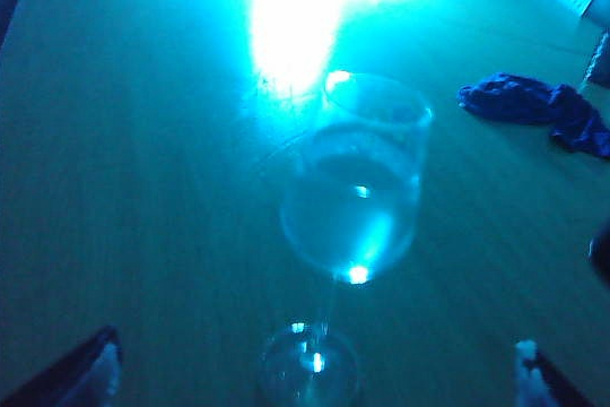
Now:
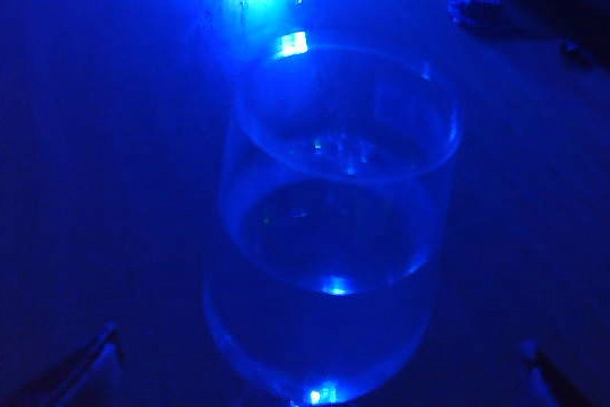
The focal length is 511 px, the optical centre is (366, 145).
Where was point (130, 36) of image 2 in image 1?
[207, 91]
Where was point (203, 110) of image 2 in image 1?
[259, 147]
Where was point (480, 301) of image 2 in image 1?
[458, 302]
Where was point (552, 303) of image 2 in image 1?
[515, 311]
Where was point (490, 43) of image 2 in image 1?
[489, 124]
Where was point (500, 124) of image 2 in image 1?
[490, 184]
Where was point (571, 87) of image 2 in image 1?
[552, 164]
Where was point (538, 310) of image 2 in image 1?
[502, 314]
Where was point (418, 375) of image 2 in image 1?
[404, 342]
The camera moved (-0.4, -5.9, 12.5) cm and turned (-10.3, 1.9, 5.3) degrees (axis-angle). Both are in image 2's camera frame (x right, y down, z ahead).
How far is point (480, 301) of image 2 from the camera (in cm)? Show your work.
In image 1: (458, 302)
Lens distortion: small
Without the rotation = (458, 302) rotated by (10.3, -1.9, -5.3) degrees = (447, 197)
Shift in y = 197 - 301 = -104 px
Pixels from centre = 197 - 145 = 52 px
Depth = (focal length · move down - pixels from centre · move ahead) / shift = (511 · (-5.9) - 52 · 12.5) / (-104) = (-3014.9 - 650) / (-104) = -3664.9 / (-104) = 35.2 cm
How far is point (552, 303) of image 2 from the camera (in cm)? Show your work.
In image 1: (515, 311)
Lens distortion: small
Without the rotation = (515, 311) rotated by (10.3, -1.9, -5.3) degrees = (501, 200)
Shift in y = 200 - 303 = -103 px
Pixels from centre = 200 - 145 = 55 px
Depth = (focal length · move down - pixels from centre · move ahead) / shift = (511 · (-5.9) - 55 · 12.5) / (-103) = (-3014.9 - 687.5) / (-103) = -3702.4 / (-103) = 35.9 cm
